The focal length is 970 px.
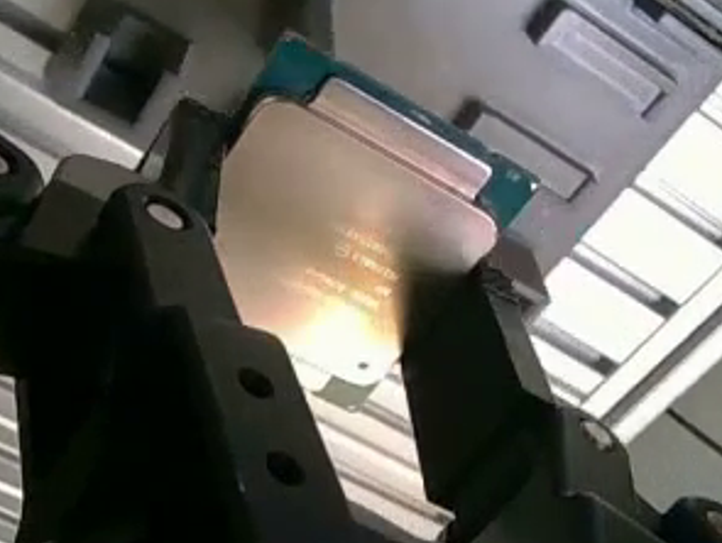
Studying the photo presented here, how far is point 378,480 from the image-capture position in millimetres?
487

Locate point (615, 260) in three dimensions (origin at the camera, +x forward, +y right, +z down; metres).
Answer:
(0.425, 0.109, -0.005)

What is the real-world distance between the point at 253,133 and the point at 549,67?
10.14 inches

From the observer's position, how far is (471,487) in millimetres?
128

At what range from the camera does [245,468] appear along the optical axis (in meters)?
0.075

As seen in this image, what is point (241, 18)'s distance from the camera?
350 mm

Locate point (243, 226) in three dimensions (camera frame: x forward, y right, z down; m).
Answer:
(0.138, -0.017, -0.006)

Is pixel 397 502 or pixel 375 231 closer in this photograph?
pixel 375 231

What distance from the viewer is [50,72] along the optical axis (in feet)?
1.180

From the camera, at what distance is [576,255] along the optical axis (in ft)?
1.384

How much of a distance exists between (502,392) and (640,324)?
332 mm

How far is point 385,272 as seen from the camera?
0.472ft

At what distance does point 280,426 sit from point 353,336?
0.225ft

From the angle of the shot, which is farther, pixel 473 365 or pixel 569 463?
pixel 473 365

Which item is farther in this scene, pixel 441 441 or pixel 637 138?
pixel 637 138

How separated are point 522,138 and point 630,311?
11.1 cm

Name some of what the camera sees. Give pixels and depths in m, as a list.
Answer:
- chip [353,238]: 0.140 m

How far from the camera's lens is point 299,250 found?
14.1cm
